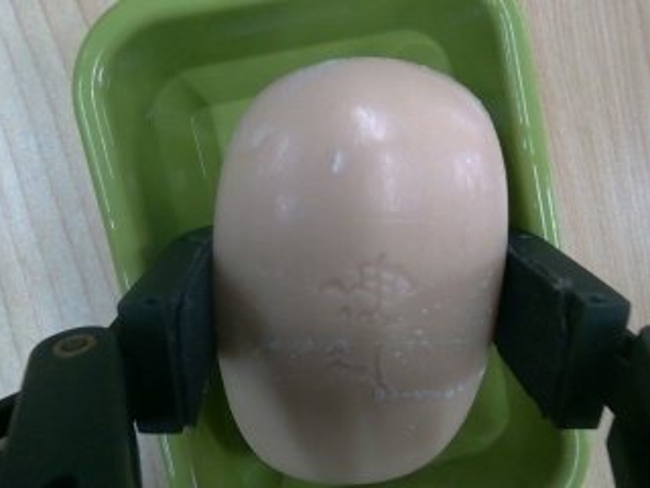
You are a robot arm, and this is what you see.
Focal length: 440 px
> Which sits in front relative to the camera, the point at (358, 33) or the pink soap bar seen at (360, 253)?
the pink soap bar seen at (360, 253)
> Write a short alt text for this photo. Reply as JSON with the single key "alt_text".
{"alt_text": "A robot gripper's black fingers on either side of a beige bar of soap over a green dish on a wooden surface."}
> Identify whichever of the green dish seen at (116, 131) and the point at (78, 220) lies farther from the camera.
the point at (78, 220)
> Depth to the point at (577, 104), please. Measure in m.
0.128 m
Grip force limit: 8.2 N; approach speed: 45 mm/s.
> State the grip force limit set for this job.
8.2 N
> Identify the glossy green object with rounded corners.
a green dish
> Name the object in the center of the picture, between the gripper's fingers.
a bar of soap
